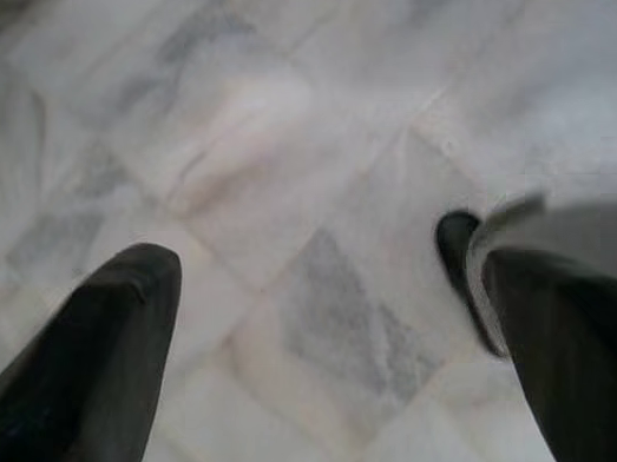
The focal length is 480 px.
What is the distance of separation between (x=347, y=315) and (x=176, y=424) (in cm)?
30.6

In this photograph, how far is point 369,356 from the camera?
2.088ft

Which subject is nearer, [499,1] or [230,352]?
[499,1]

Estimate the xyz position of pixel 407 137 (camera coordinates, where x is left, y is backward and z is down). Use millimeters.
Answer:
(-127, -615, -120)

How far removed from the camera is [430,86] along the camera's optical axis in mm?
607

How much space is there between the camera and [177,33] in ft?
2.20

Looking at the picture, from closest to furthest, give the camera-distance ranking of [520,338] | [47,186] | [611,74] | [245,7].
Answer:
[520,338] → [611,74] → [245,7] → [47,186]

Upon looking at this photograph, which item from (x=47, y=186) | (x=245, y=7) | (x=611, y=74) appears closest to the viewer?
(x=611, y=74)

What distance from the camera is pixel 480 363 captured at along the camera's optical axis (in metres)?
0.61

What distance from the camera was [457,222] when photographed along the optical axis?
23.55 inches

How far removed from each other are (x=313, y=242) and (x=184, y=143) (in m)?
0.23

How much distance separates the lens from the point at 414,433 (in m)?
0.63

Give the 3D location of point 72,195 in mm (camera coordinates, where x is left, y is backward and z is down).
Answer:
(361, -724, -55)

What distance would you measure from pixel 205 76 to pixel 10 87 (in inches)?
14.38

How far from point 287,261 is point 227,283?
0.09 meters

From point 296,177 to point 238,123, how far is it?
11.2 centimetres

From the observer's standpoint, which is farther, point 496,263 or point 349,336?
point 349,336

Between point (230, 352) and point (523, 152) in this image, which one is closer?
point (523, 152)

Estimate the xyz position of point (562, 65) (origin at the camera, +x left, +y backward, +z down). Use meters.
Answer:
(-0.306, -0.577, -0.200)

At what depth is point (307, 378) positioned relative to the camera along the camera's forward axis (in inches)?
25.77

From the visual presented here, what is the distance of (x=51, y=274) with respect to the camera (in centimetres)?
74.5

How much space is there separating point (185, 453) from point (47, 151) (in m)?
0.51

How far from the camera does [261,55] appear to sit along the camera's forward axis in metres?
0.65
